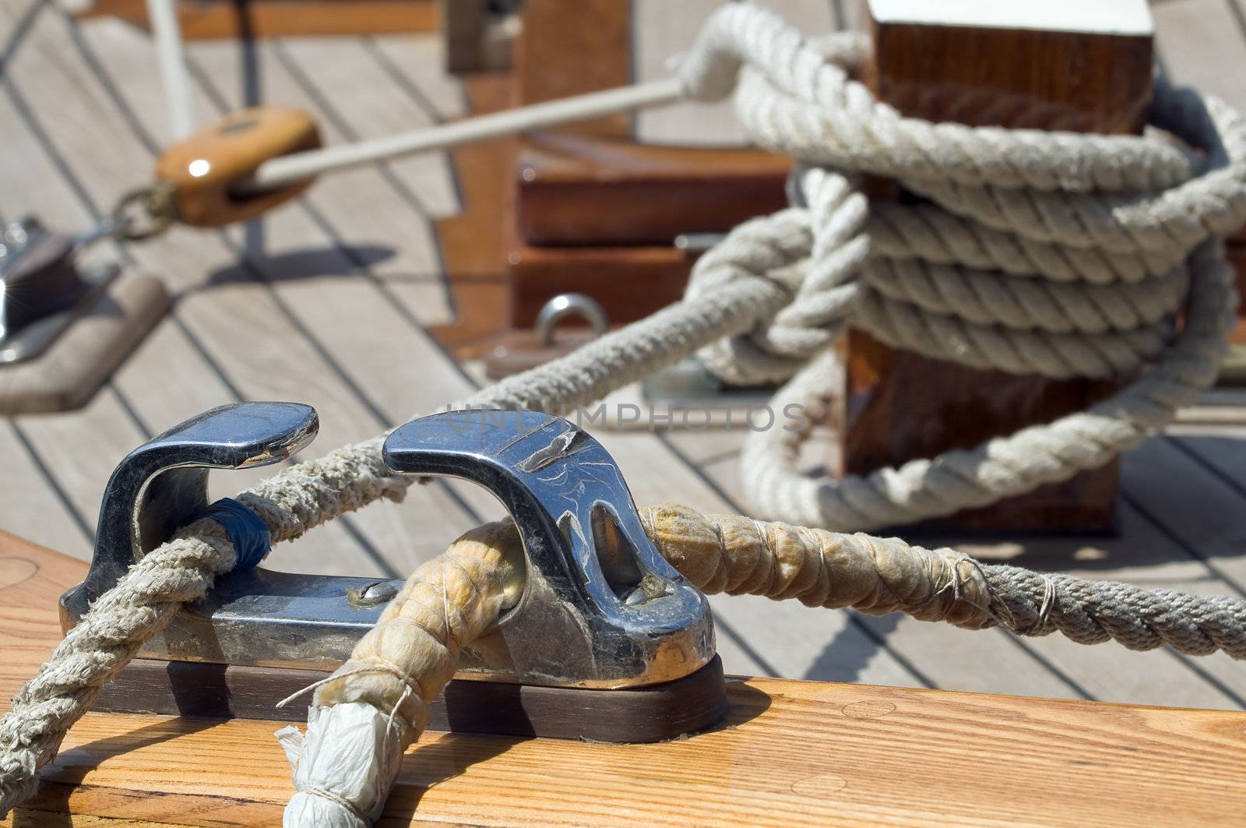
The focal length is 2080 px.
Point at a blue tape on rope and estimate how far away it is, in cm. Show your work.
Location: (242, 531)
Edge pixels: (221, 499), (261, 560)
Size in pixels = √((261 - 221)² + (560 - 499)²) = 73 px
True size ≈ 2.7 cm
Depth = focal length × true size / size in pixels = 2080 × 2.7 / 73 = 76.9 cm
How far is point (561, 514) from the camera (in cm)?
72.8
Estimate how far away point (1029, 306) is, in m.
1.012
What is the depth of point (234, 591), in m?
0.758
